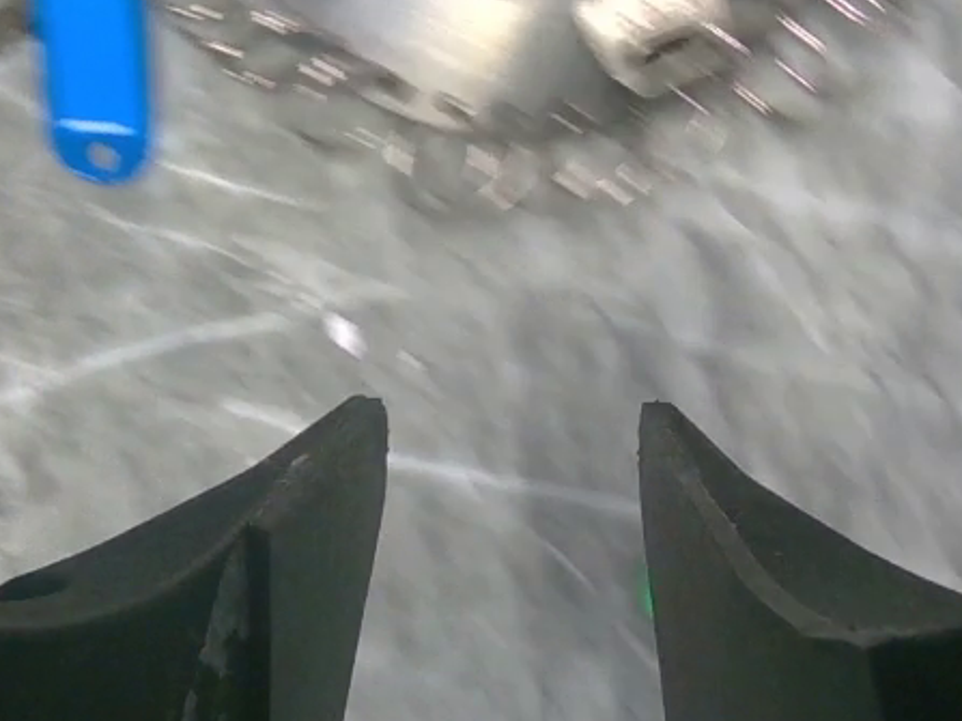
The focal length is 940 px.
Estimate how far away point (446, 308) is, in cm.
20.0
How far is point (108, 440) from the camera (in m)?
0.212
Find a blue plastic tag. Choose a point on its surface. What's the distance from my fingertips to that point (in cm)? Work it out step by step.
Where the fingertips would meet: at (505, 423), depth ≈ 14.9 cm
Blue plastic tag: at (91, 57), depth ≈ 18.7 cm
Ahead = object depth - fingertip depth = 18.7 - 14.9 = 3.8 cm
Right of the fingertips ≈ -8.5 cm
Down from the fingertips ≈ -6.9 cm
Distance = √(ahead² + right² + down²) = √(3.8² + (-8.5)² + (-6.9)²) = 11.6 cm
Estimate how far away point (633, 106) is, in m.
0.184
